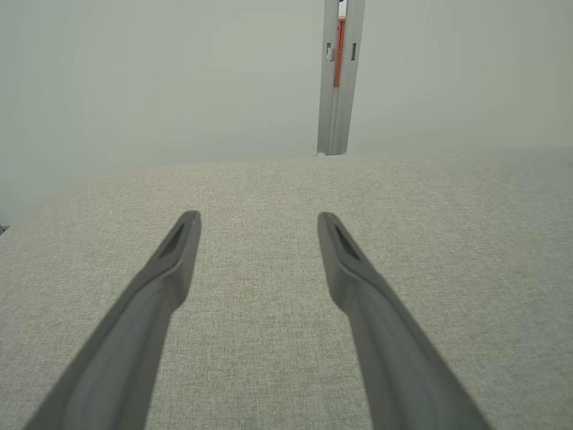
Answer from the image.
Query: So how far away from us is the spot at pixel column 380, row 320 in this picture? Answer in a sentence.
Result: The spot at pixel column 380, row 320 has a depth from the camera of 72 mm.
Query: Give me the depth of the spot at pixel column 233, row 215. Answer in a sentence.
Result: Measured from the camera, the spot at pixel column 233, row 215 is 320 mm away.
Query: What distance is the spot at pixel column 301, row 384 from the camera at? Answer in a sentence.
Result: The range from the camera to the spot at pixel column 301, row 384 is 185 mm.
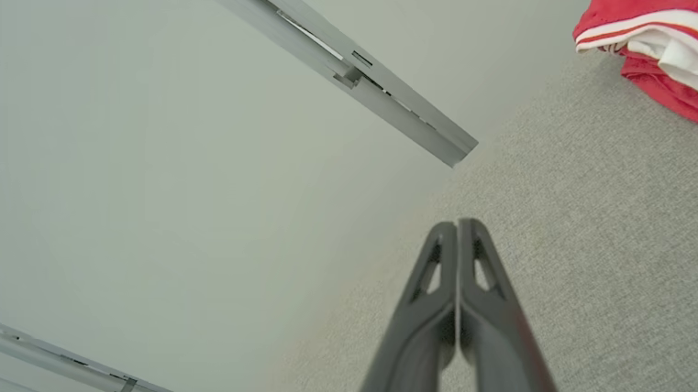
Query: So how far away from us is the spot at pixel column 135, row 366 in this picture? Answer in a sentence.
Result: The spot at pixel column 135, row 366 has a depth from the camera of 1278 mm.
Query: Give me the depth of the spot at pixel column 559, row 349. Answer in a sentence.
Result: Measured from the camera, the spot at pixel column 559, row 349 is 214 mm away.
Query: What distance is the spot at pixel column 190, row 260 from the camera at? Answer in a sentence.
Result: The range from the camera to the spot at pixel column 190, row 260 is 1050 mm.
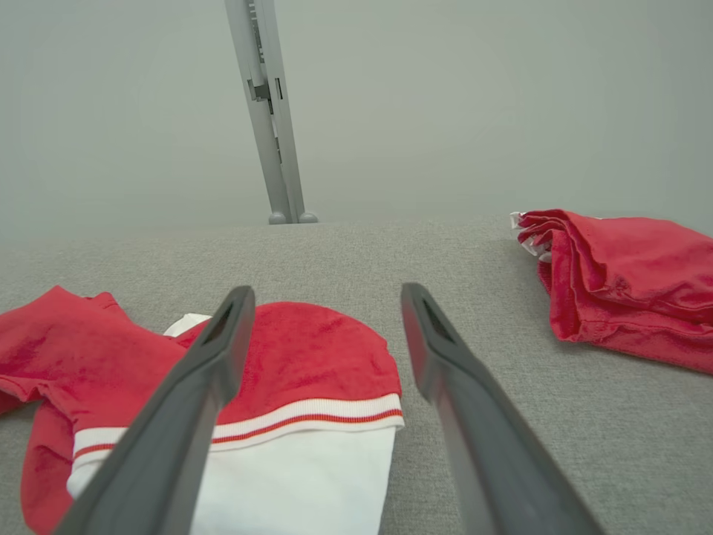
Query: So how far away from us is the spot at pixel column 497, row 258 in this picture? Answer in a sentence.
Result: The spot at pixel column 497, row 258 has a depth from the camera of 368 mm.
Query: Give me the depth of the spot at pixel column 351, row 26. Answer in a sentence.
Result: Measured from the camera, the spot at pixel column 351, row 26 is 585 mm away.
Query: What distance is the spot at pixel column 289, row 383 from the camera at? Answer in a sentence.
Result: The range from the camera to the spot at pixel column 289, row 383 is 199 mm.
